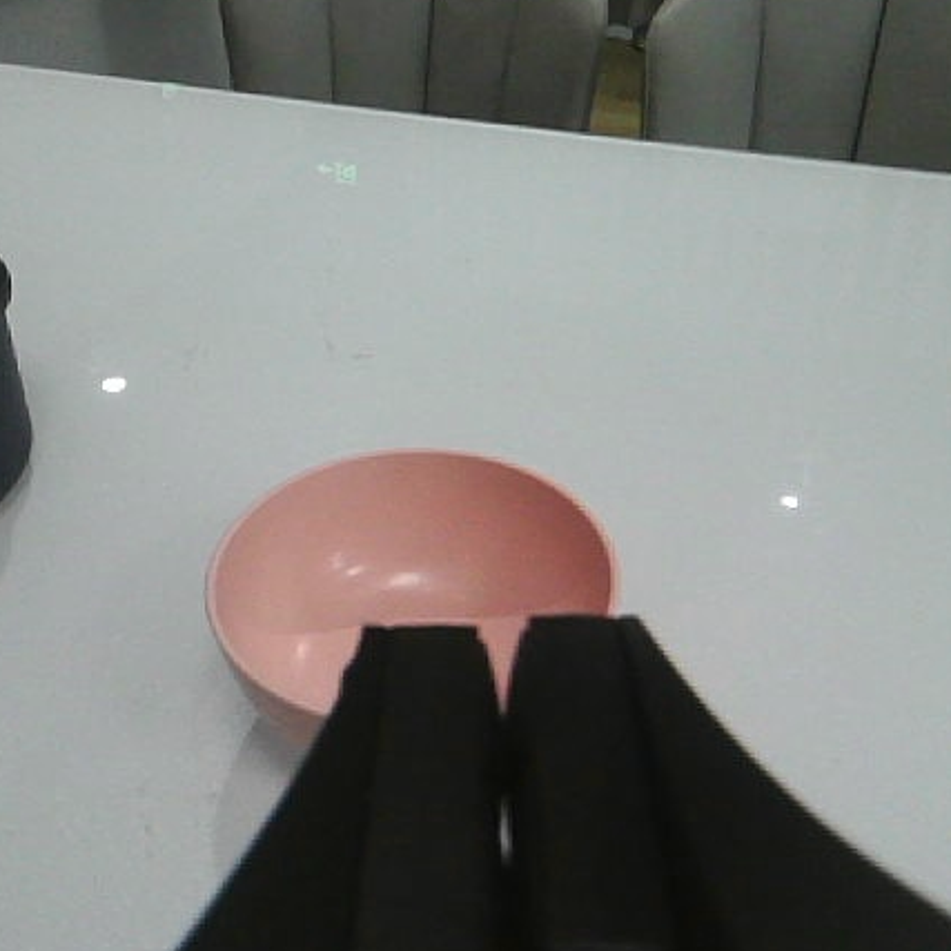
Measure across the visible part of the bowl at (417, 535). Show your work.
Real size ≈ 13.2 cm
Edges: (211, 618), (606, 540)
Apparent size = sqrt((606 - 211)^2 + (618 - 540)^2) = 403 px
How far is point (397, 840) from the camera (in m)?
0.079
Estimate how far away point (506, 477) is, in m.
0.404
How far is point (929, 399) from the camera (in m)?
0.556
